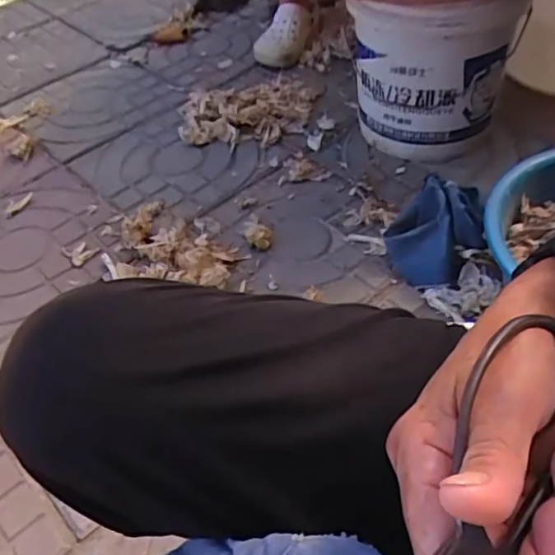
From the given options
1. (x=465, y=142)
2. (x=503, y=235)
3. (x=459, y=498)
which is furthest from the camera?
(x=465, y=142)

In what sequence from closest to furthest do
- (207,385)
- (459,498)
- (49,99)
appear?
(459,498), (207,385), (49,99)

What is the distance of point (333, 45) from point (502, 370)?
0.982 m

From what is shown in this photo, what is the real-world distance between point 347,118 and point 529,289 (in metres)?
0.759

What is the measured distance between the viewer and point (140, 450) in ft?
0.860

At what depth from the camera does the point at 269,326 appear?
29.5 cm

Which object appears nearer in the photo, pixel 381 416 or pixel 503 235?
pixel 381 416

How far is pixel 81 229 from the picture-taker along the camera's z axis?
2.855 ft

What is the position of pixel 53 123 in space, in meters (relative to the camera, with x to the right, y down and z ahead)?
(-0.402, -0.275, 1.037)

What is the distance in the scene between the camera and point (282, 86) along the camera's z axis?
1012 mm

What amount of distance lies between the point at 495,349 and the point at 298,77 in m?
0.892

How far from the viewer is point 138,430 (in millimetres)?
261

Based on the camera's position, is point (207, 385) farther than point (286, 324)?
No

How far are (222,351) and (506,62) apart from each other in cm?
75.5

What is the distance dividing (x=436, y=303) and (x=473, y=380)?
551mm

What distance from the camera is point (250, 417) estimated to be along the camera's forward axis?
0.272m

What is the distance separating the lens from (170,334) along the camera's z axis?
276mm

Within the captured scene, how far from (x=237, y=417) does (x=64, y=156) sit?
2.776 feet

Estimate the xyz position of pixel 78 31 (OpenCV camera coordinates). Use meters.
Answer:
(-0.425, -0.525, 1.236)

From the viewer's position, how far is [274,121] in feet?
3.164

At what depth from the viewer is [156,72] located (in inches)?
43.49

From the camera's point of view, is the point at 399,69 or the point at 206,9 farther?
the point at 206,9

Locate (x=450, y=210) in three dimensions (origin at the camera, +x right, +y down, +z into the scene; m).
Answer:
(0.220, -0.086, 0.740)
